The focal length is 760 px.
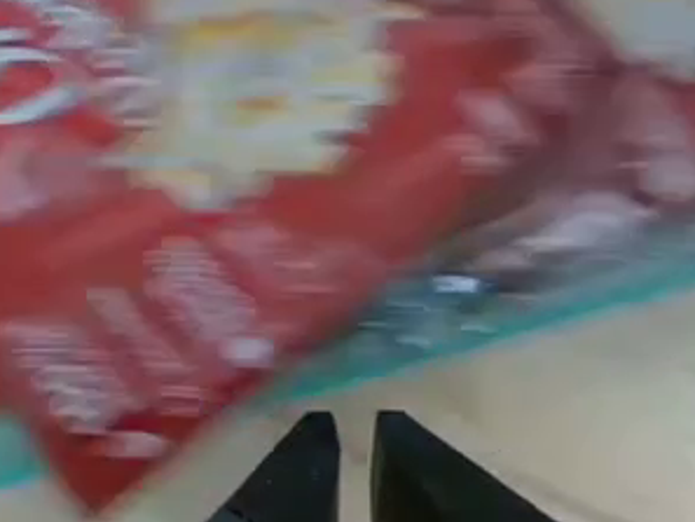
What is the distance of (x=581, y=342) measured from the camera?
0.174 meters

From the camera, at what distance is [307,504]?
0.074m

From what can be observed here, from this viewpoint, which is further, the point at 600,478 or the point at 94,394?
the point at 600,478

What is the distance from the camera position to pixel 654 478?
0.166 m

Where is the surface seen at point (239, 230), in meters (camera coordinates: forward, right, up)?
(0.113, -0.016, 0.004)

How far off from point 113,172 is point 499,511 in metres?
0.074

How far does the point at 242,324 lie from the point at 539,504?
0.089 metres

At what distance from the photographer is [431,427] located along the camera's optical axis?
167 mm

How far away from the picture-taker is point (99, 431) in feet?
0.349

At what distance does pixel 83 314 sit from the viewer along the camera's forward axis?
0.357 ft

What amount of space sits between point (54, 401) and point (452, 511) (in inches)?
2.43

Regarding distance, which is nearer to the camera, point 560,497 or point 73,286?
point 73,286

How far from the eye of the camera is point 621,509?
16.4 centimetres

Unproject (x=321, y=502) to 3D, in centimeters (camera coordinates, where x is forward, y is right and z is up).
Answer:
(7.4, -0.3, -2.4)

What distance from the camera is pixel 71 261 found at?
0.110 meters
